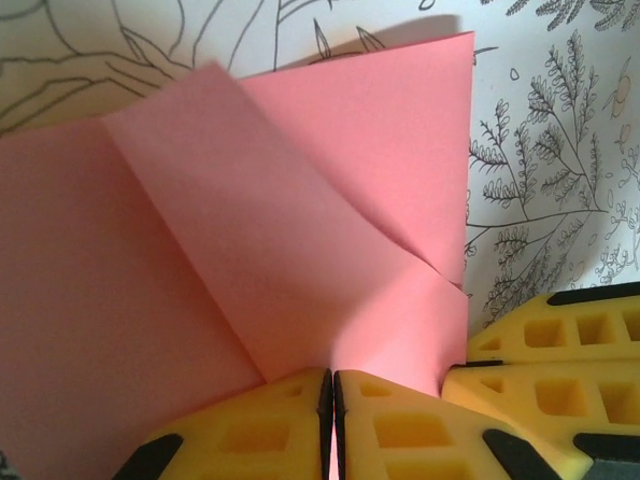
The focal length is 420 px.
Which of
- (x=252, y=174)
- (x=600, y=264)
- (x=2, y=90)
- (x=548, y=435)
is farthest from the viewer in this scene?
(x=600, y=264)

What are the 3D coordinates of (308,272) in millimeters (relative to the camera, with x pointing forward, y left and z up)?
(80, 2, -6)

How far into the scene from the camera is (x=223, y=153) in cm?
6.3

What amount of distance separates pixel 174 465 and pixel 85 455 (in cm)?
1.7

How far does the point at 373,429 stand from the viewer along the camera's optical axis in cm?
6.6

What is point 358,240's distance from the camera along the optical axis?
85 millimetres

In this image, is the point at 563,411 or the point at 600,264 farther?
the point at 600,264

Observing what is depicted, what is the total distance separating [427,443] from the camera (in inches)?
2.80

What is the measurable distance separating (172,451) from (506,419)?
3.07 inches

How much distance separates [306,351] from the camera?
86 mm

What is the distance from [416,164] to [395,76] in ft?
0.062

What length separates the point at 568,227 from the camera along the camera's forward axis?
14.8 centimetres

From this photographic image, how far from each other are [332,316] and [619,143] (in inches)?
5.37

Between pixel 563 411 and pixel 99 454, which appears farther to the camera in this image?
pixel 563 411

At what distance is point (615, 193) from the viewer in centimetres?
16.5

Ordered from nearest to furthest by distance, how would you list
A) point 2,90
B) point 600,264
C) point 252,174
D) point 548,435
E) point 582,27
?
point 2,90, point 252,174, point 548,435, point 582,27, point 600,264

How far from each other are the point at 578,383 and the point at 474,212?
0.157ft

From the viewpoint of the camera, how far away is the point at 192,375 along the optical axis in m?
0.071

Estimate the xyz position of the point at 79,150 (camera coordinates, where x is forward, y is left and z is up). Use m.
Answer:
(0.052, 0.030, 0.011)

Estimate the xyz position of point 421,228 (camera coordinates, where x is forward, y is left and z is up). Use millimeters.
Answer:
(95, -23, 3)

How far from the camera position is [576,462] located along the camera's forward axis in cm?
8.6
